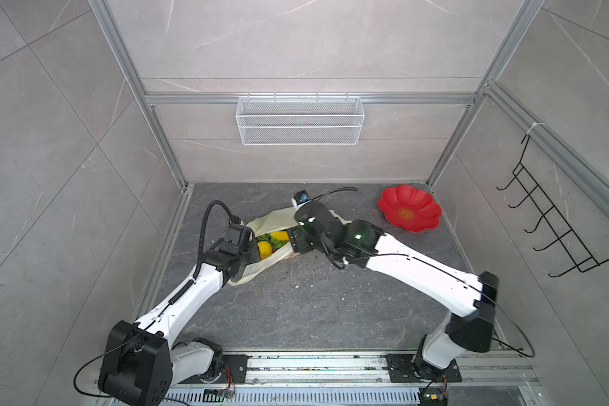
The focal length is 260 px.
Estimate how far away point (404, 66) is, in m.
0.87
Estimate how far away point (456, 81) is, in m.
0.91
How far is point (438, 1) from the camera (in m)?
0.74
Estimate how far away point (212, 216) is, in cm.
111.0
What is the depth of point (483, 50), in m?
0.83
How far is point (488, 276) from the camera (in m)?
0.44
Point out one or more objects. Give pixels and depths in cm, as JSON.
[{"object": "red flower-shaped plate", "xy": [407, 206], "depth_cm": 114.5}, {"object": "aluminium frame rail", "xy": [113, 31], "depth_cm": 76.6}, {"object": "white wire mesh basket", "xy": [258, 124], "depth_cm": 95.5}, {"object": "black wire hook rack", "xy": [544, 208], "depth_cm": 72.2}]
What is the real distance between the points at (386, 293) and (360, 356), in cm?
22.2
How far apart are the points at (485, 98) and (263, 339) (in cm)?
111.3
